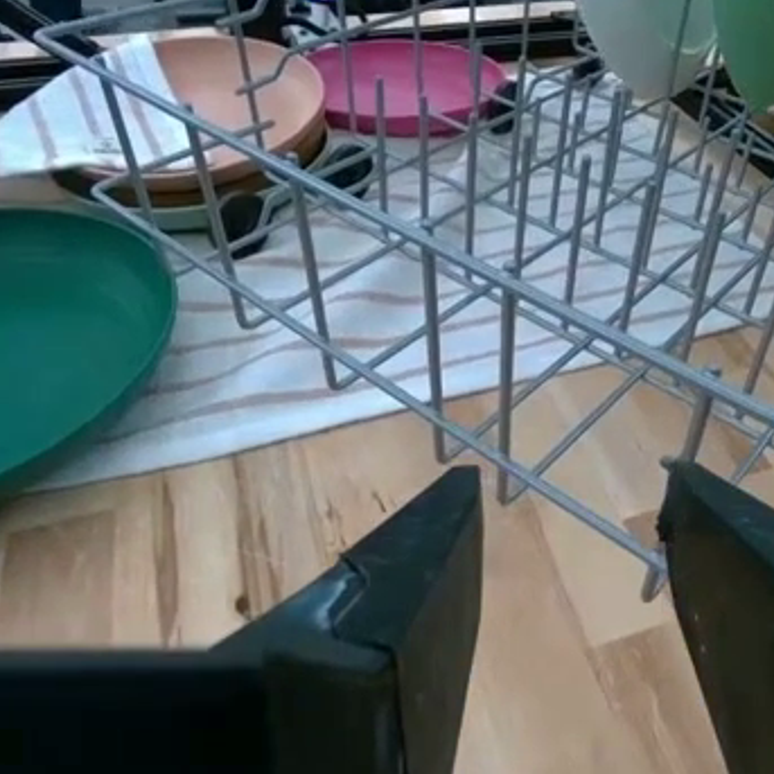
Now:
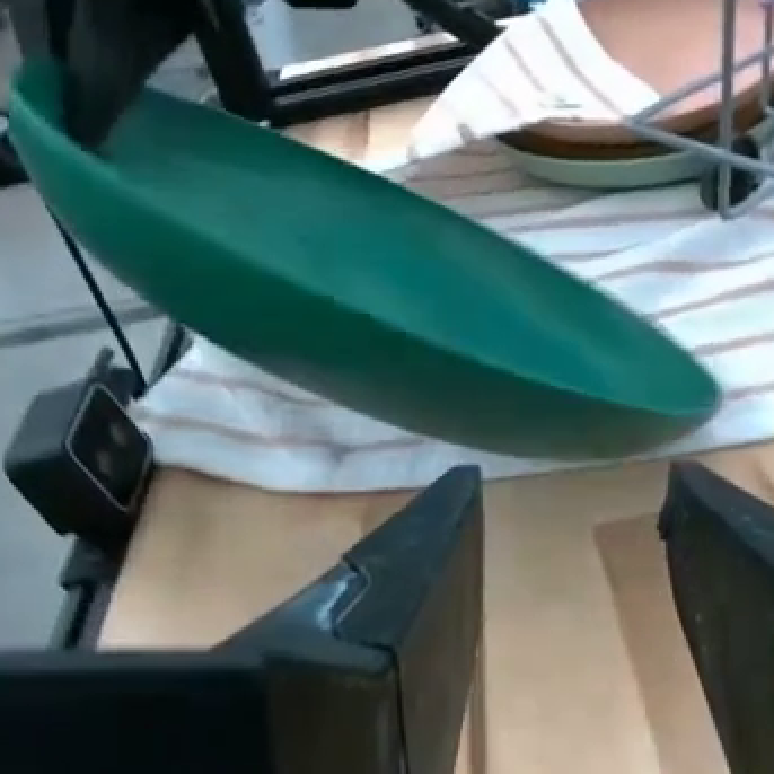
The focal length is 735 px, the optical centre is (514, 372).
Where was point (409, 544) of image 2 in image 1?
on the gripper
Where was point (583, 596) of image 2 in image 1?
out of view
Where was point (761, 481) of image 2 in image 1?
[162, 491]
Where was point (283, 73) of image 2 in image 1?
out of view
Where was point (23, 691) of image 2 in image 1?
on the gripper
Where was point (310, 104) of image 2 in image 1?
out of view
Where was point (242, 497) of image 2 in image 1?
out of view
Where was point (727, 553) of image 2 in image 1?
on the gripper
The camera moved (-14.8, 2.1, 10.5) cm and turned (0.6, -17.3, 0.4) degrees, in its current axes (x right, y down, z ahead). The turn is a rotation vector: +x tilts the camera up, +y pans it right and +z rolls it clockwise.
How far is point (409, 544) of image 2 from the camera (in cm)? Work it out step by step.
In image 1: it moves with the camera, so can't triangulate
Depth by eye ≈ 7.5 cm
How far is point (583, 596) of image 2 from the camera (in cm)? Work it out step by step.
In image 1: out of view, so can't triangulate
Depth by eye ≈ 25.0 cm
